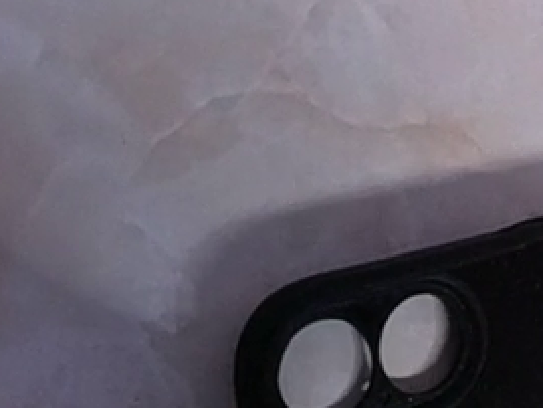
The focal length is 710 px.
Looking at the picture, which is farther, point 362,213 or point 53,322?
point 362,213

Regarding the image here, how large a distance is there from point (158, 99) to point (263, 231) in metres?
0.025

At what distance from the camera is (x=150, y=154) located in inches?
4.04

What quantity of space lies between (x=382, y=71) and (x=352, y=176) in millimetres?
20

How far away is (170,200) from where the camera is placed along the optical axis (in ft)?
0.339

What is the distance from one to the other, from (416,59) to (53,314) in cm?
7.5

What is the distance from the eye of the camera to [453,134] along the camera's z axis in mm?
126

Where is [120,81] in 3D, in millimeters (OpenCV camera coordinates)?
(-22, -18, 101)

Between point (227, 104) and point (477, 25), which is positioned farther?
point (477, 25)

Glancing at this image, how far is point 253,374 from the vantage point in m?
0.102

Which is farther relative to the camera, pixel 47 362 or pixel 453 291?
pixel 453 291

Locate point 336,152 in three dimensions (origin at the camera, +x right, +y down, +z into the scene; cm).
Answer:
(1.0, -0.8, 11.5)

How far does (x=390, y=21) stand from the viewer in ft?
0.402

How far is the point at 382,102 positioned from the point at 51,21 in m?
0.056

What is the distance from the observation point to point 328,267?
113mm

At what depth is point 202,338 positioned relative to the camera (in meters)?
0.103

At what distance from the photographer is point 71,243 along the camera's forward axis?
97 millimetres

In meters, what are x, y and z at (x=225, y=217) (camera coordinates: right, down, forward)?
(-0.007, 0.002, 0.106)

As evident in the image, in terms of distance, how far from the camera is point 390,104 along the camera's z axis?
0.396 feet
